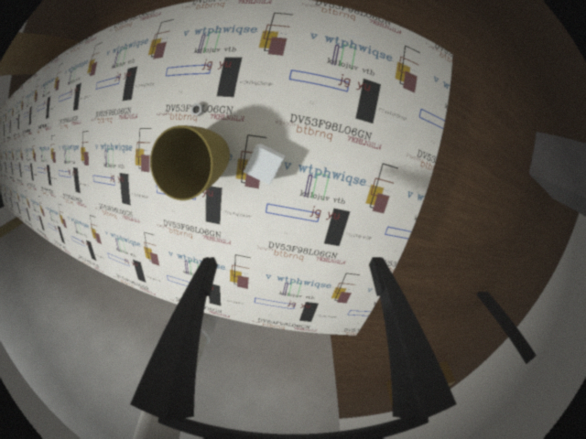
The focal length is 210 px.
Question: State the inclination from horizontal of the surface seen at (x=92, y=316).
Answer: 90°.

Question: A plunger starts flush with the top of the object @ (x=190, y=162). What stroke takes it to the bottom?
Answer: 7.6 cm.

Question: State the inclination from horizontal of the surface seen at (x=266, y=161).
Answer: 0°.

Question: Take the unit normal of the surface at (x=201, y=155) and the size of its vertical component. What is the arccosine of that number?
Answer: 0°.

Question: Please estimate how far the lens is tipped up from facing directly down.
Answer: 23°.

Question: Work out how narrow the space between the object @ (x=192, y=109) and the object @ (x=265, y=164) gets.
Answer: 9.3 cm.

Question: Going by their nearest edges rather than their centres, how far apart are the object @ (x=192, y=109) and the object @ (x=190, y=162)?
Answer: 2.3 cm.

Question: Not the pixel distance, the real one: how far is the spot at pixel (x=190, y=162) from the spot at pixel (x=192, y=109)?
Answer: 7.4 cm.

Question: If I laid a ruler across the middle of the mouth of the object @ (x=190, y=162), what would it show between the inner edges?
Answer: 7.6 cm.

